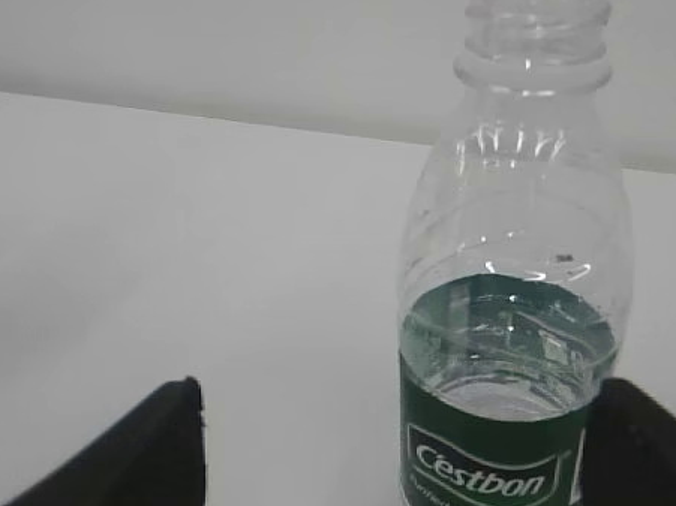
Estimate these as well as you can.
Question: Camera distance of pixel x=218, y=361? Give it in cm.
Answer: 32 centimetres

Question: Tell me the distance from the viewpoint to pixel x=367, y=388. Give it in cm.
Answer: 30 centimetres

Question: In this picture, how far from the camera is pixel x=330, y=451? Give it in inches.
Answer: 11 inches

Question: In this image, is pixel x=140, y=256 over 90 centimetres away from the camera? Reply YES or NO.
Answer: NO

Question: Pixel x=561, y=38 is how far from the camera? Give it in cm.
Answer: 14 centimetres

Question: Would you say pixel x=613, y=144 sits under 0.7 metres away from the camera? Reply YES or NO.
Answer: YES

